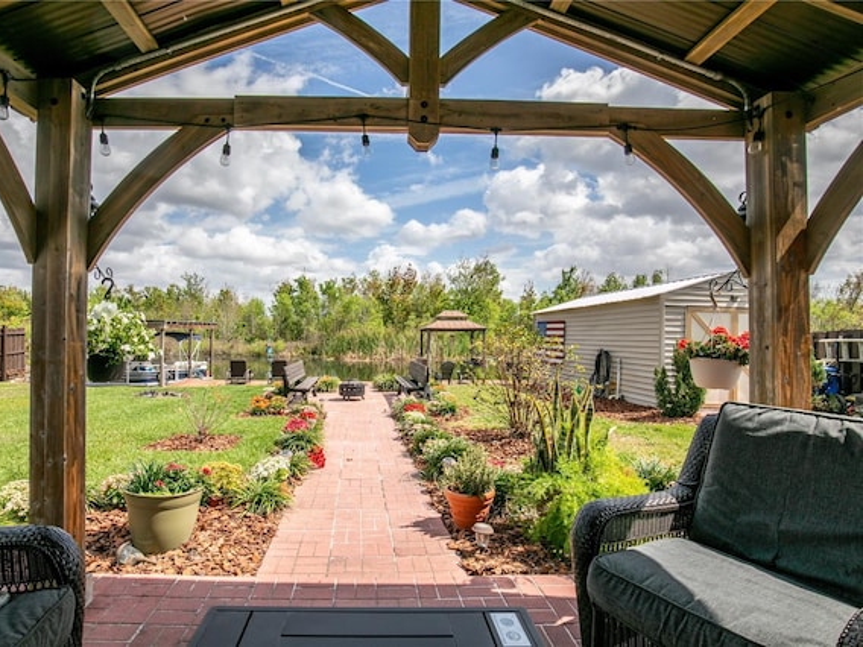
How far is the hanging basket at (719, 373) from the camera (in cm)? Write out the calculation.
Opposite edges: (689, 363), (743, 367)
Actual size ≈ 38.1 cm
Apparent size = √((743 − 689)² + (367 − 363)²) = 54 px
Focal length ≈ 510 px
Depth = focal length × actual size / apparent size = 510 × 38.1 / 54 = 359.8 cm
